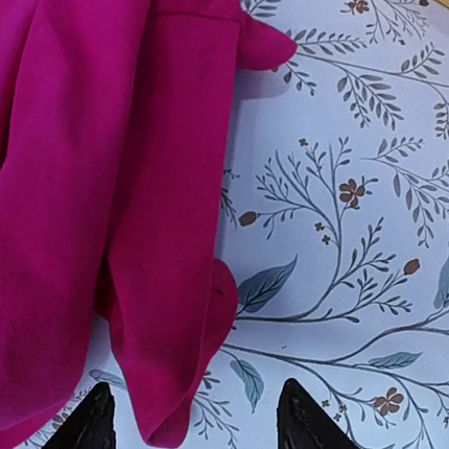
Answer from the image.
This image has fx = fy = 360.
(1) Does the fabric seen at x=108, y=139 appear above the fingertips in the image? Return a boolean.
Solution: true
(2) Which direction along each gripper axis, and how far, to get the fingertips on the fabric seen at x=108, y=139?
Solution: left 2.6 centimeters, then up 6.4 centimeters, then forward 4.1 centimeters
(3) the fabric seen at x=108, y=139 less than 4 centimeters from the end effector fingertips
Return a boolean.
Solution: false
